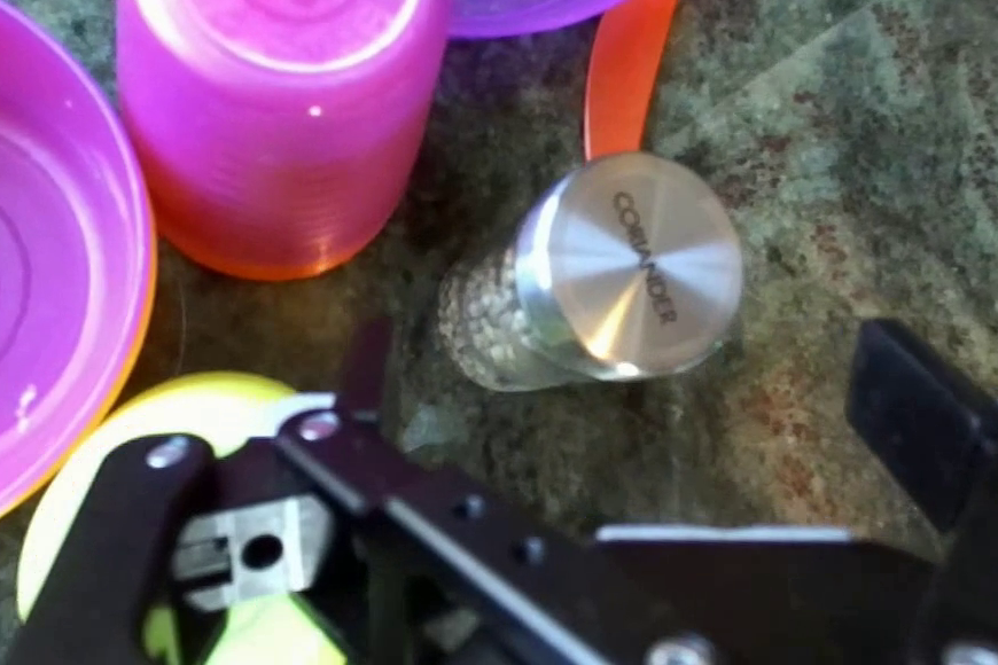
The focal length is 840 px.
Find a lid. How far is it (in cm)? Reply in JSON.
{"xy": [628, 265], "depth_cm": 15.9}
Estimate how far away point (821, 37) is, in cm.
29.8
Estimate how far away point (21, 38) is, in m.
0.171
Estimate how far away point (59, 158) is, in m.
0.204
